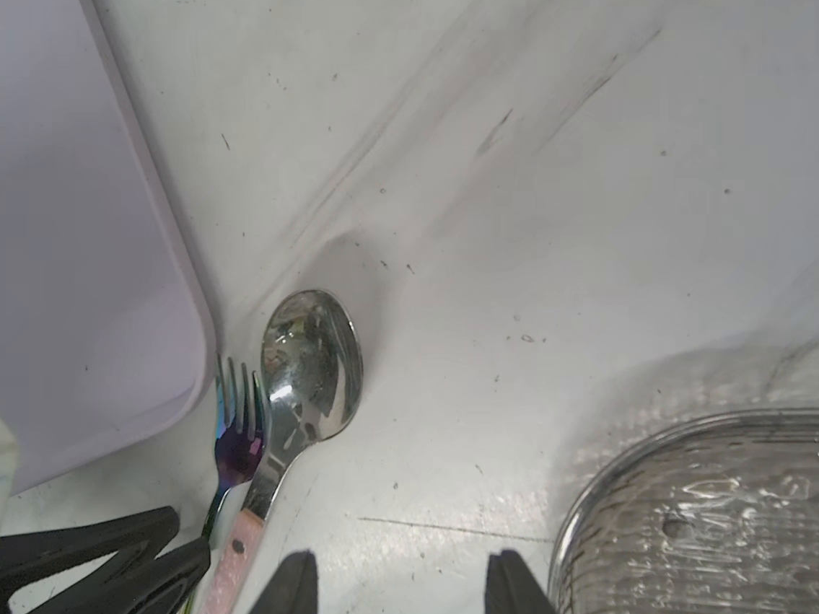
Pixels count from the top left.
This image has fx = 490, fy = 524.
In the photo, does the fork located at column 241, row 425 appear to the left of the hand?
Yep.

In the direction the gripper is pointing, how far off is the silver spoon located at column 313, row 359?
74 mm.

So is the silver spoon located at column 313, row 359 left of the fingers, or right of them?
Left.

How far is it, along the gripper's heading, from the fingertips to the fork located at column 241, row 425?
80 mm.

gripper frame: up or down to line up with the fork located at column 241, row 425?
Down.

